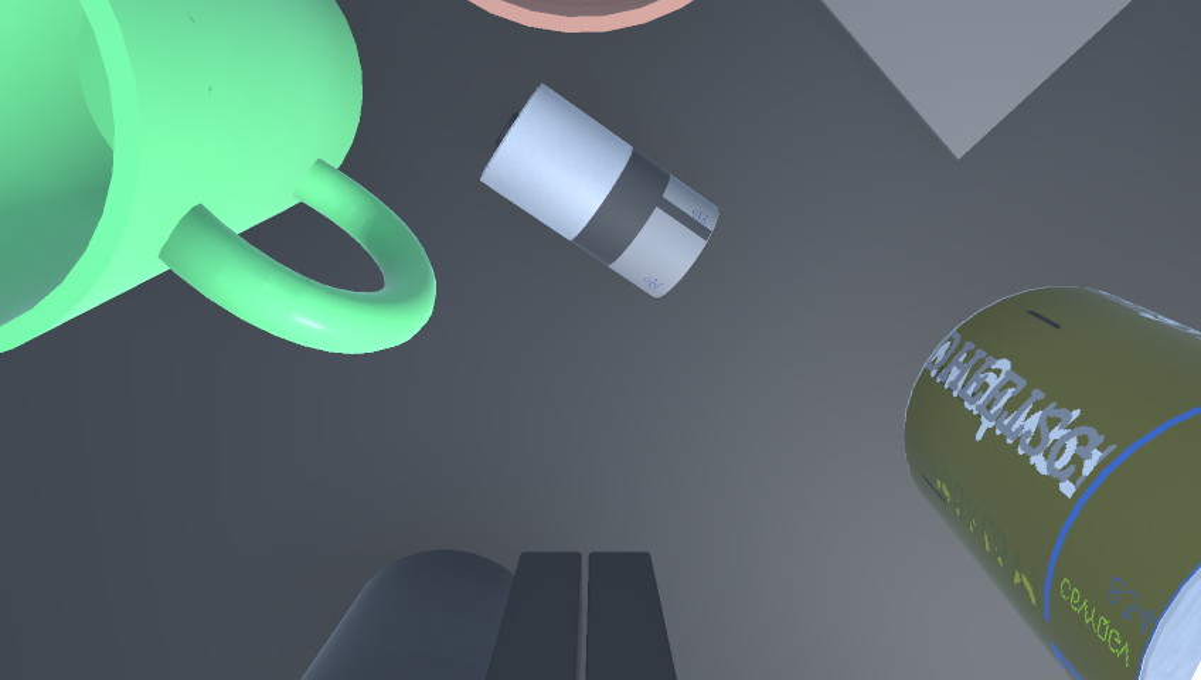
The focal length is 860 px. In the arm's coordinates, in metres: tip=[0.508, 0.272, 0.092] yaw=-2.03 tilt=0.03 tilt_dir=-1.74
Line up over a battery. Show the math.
Battery: pixel (599, 193)
Where the gripper would land: (580, 373)
Error right in the image ≈ 0.005 m
Error up in the image ≈ 0.051 m
Image right, in the arm's axes = (cos(yaw), sin(yaw)) = (cos(-2.03), sin(-2.03)) = (-0.443, -0.896)
Image up, in the arm's axes = (-sin(yaw), cos(yaw)) = (0.896, -0.443)
Move = error right × image right + error up × image up = 0.005 × (-0.443, -0.896) + 0.051 × (0.896, -0.443) = (0.043, -0.027) m
Goal = tip + move = (0.508, 0.272) + (0.043, -0.027) = (0.551, 0.245) m
Distance to move = √(0.043² + (-0.027)²) = 0.051 m
Already lined up (within 0.02 m)? 0.051 ≥ 0.02, so no
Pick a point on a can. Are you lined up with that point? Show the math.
Can: pixel (1072, 473)
Where the gripper would land: (580, 373)
Error right in the image ≈ 0.091 m
Error up in the image ≈ 0.006 m (measured in the arm's xy plane; from this camera angle, the point appears below the landing spot)
Image right, in the arm's axes = (cos(yaw), sin(yaw)) = (cos(-2.03), sin(-2.03)) = (-0.443, -0.896)
Image up, in the arm's axes = (-sin(yaw), cos(yaw)) = (0.896, -0.443)
Move = error right × image right + error up × image up = 0.091 × (-0.443, -0.896) + 0.006 × (0.896, -0.443) = (-0.035, -0.084) m
Goal = tip + move = (0.508, 0.272) + (-0.035, -0.084) = (0.473, 0.188) m
Distance to move = √((-0.035)² + (-0.084)²) = 0.091 m
Lined up (within 0.02 m)? 0.091 ≥ 0.02, so no
